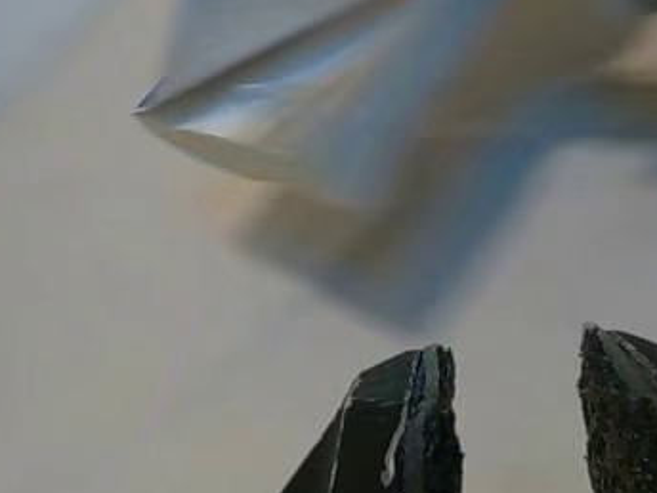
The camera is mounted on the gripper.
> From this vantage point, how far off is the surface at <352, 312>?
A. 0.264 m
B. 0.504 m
A.
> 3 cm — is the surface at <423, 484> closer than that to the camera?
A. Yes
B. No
B.
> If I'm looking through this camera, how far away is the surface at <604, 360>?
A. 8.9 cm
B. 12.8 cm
A.
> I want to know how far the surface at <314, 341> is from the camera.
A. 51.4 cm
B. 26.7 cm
B.
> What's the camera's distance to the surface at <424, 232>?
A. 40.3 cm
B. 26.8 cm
B.
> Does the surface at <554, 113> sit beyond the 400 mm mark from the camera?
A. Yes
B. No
B.
